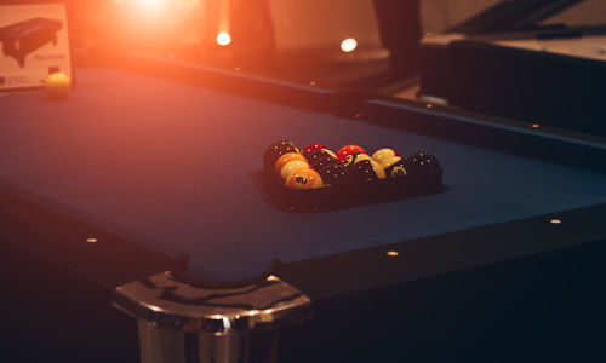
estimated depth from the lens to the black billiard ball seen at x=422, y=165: 185.3 cm
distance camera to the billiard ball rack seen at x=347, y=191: 179.6 cm
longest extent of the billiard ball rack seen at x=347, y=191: 27.3 cm
